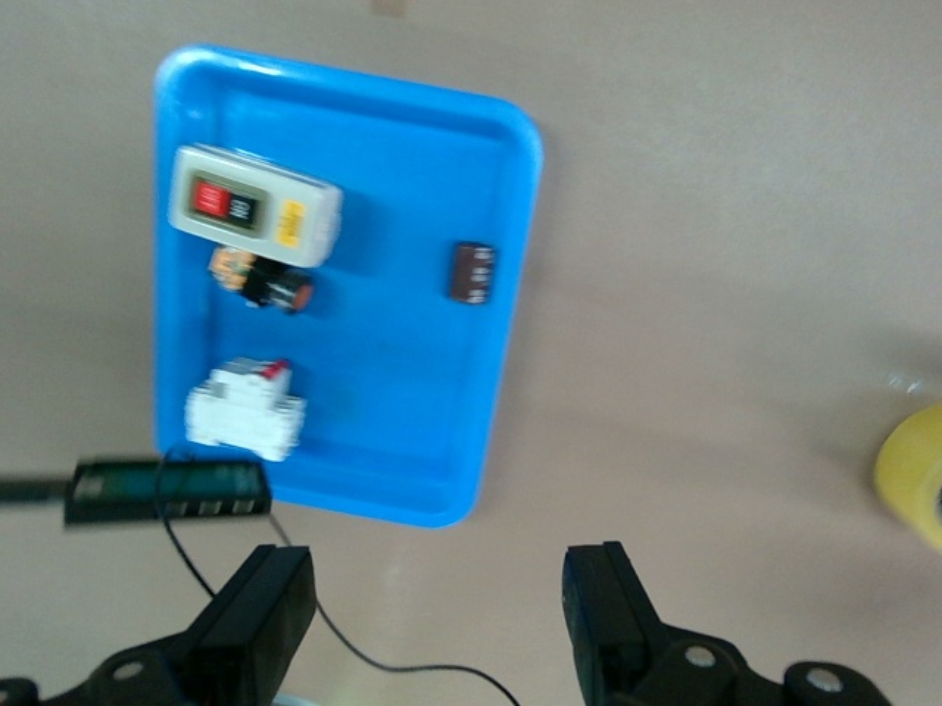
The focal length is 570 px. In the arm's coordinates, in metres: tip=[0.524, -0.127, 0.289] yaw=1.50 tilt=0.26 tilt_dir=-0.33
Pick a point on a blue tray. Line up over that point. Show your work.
Blue tray: pixel (398, 364)
Spot straight below the gripper: (485, 319)
Gap right in the image ≈ -0.072 m
Gap up in the image ≈ -0.042 m
Image right, in the arm's axes = (cos(yaw), sin(yaw)) = (cos(1.50), sin(1.50)) = (0.071, 0.997)
Image up, in the arm's axes = (-sin(yaw), cos(yaw)) = (-0.997, 0.071)
Move = gap right * image right + gap up * image up = -0.072 * (0.071, 0.997) + (-0.042) * (-0.997, 0.071) = (0.037, -0.075) m
Target = tip + move = (0.524, -0.127) + (0.037, -0.075) = (0.561, -0.202) m
Length of the move = sqrt(0.037^2 + (-0.075)^2) = 0.084 m
Lined up before the move (within 0.02 m)? 0.084 >= 0.02, so no
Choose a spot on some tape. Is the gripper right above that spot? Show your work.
Tape: pixel (907, 477)
Spot straight below the gripper: (485, 319)
Gap right in the image ≈ 0.325 m
Gap up in the image ≈ -0.125 m
Image right, in the arm's axes = (cos(yaw), sin(yaw)) = (cos(1.50), sin(1.50)) = (0.071, 0.997)
Image up, in the arm's axes = (-sin(yaw), cos(yaw)) = (-0.997, 0.071)
Move = gap right * image right + gap up * image up = 0.325 * (0.071, 0.997) + (-0.125) * (-0.997, 0.071) = (0.148, 0.315) m
Target = tip + move = (0.524, -0.127) + (0.148, 0.315) = (0.672, 0.188) m
Length of the move = sqrt(0.148^2 + 0.315^2) = 0.348 m
Lined up (within 0.02 m)? 0.348 >= 0.02, so no
